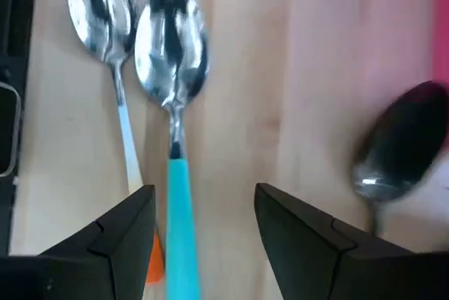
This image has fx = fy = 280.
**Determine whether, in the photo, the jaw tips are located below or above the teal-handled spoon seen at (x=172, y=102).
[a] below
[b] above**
[a] below

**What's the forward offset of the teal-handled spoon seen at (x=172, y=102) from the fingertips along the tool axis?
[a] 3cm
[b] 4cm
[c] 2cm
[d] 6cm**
[b] 4cm

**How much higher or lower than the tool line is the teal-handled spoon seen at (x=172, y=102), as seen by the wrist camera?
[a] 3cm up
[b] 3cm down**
[a] 3cm up

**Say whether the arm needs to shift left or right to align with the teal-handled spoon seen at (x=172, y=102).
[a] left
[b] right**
[a] left

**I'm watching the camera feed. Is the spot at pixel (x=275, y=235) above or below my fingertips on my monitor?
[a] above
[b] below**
[b] below

